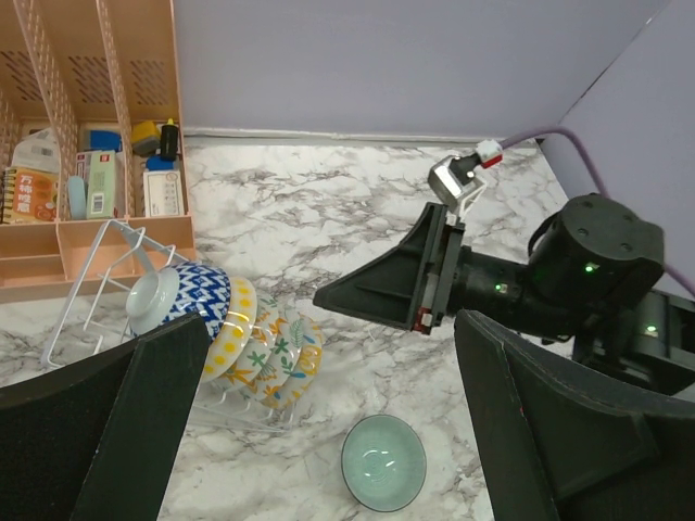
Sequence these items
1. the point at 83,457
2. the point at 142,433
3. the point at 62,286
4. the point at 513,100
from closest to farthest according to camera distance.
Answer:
the point at 83,457, the point at 142,433, the point at 62,286, the point at 513,100

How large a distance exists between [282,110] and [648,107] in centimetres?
72.0

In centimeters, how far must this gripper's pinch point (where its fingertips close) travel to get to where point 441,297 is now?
18.6

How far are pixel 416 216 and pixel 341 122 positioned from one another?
243mm

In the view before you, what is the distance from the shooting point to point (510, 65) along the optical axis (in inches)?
32.73

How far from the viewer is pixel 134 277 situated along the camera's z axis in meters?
0.570

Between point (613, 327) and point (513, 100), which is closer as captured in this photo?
point (613, 327)

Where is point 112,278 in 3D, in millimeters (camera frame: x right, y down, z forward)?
(-319, 16, 564)

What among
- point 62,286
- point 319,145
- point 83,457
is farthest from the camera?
point 319,145

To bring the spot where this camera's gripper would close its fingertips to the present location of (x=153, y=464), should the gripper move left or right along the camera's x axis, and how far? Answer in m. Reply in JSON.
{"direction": "left", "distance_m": 0.045}

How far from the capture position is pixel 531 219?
2.974ft

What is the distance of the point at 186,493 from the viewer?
0.506m

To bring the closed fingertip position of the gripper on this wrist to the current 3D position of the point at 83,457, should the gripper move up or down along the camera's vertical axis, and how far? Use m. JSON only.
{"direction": "down", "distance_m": 0.019}

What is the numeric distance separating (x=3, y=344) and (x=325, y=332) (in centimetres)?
41.6

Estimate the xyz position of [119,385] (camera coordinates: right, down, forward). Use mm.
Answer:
(-52, 27, 95)

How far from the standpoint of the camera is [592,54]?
860 mm

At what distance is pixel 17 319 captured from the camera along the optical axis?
0.546 meters

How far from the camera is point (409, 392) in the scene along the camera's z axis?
0.646m

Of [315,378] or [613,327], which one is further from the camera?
[315,378]

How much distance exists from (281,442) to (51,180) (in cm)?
49.9

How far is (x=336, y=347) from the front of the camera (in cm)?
64.7

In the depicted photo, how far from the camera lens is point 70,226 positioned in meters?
0.539

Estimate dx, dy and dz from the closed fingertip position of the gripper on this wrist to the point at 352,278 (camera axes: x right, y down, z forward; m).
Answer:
(0.008, -0.009, 0.191)

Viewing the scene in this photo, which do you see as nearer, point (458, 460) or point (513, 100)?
point (458, 460)

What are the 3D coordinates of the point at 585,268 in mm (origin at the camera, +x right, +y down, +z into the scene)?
(149, 1, 268)

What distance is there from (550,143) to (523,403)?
3.738ft

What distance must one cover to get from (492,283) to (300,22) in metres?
0.540
